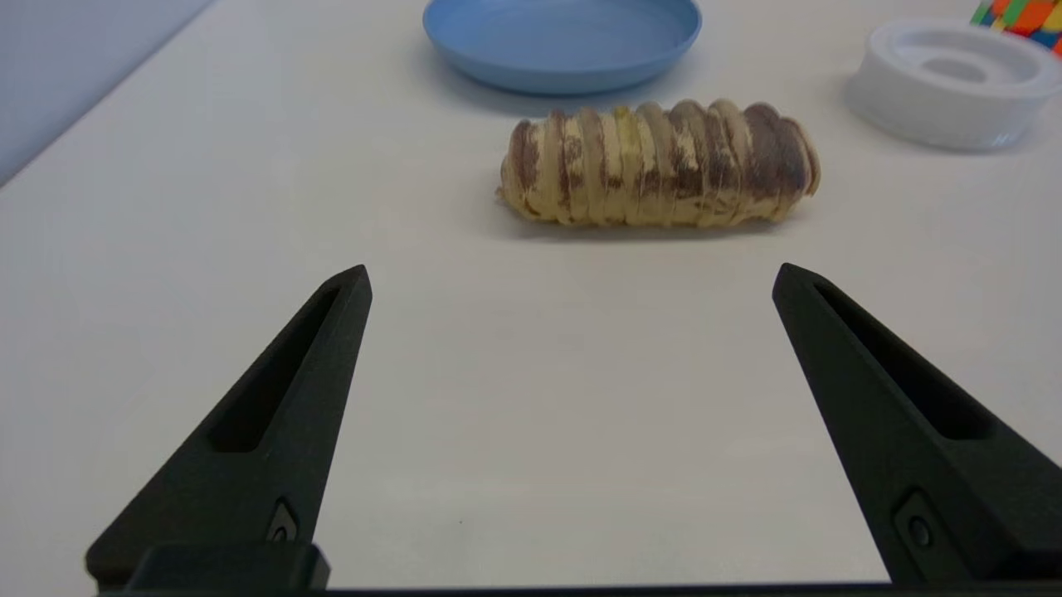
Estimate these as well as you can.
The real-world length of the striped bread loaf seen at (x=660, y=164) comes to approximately 151 millimeters.
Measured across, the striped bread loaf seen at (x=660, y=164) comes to 60 millimeters.
